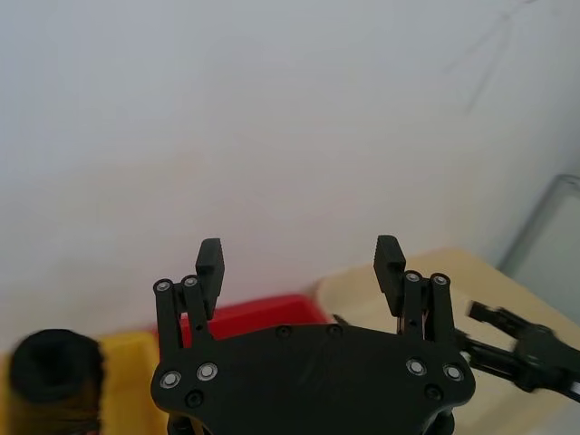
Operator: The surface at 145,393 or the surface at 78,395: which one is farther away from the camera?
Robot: the surface at 145,393
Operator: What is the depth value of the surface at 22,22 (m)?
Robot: 0.187 m
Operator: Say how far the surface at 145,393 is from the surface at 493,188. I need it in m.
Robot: 0.574 m
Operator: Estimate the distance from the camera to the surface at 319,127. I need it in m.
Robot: 0.336 m
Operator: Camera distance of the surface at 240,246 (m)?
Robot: 0.356 m
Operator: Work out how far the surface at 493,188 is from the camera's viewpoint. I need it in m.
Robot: 0.582 m
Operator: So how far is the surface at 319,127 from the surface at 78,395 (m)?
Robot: 0.273 m
